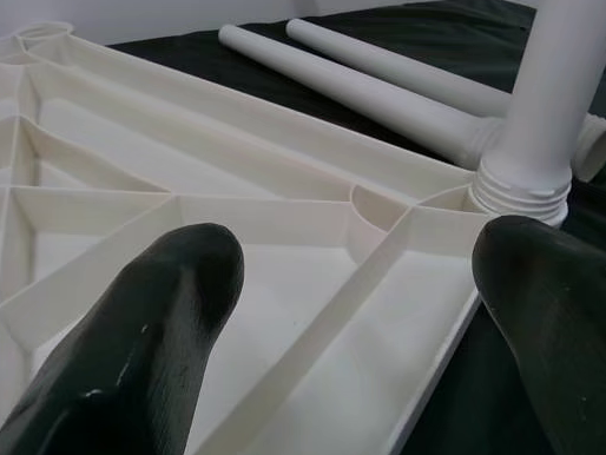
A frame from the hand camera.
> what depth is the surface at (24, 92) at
364 millimeters
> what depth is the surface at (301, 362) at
176 millimeters
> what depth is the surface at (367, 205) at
243 millimeters
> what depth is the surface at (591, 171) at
249 millimeters
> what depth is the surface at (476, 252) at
102 millimeters
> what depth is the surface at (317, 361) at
182 millimeters
